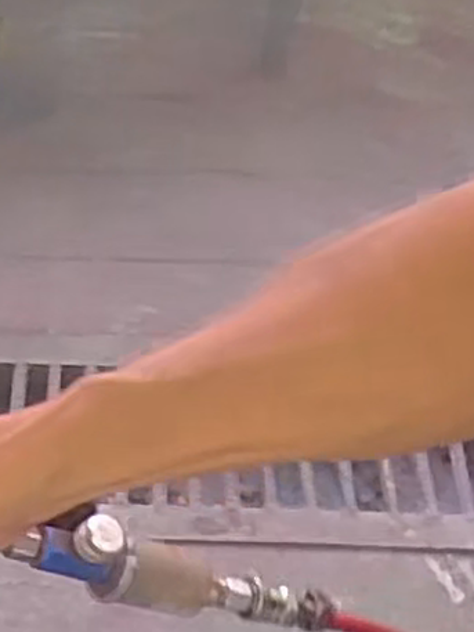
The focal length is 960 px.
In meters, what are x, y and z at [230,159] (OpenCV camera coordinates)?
(-0.016, -0.252, 1.615)

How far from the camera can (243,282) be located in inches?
58.20

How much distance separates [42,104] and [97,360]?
0.610 m

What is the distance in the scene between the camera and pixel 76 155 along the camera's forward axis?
160.8 cm

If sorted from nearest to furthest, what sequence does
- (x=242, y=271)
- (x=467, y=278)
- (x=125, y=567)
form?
(x=467, y=278), (x=125, y=567), (x=242, y=271)

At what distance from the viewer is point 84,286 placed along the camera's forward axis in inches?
55.47

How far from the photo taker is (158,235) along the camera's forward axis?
1.489m

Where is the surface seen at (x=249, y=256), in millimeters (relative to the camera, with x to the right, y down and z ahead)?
(16, -89, 1505)

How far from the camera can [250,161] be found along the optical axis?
5.336 ft

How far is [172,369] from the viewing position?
358 millimetres

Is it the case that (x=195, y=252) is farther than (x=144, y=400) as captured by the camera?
Yes

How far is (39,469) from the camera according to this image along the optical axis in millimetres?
355

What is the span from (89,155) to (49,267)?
25.6 centimetres

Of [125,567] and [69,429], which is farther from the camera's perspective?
[125,567]

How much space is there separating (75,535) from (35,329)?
3.038 ft

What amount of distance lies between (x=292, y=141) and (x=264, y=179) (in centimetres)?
14.1

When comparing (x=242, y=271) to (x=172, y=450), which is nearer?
(x=172, y=450)

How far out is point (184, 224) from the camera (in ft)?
4.959

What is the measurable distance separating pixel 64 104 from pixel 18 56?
12.0 cm

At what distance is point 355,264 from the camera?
354mm

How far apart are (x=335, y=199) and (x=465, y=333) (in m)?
1.359

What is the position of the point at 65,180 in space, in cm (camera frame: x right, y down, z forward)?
(-27.9, -21.9, 155.9)

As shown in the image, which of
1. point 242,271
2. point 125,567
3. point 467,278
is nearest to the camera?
point 467,278
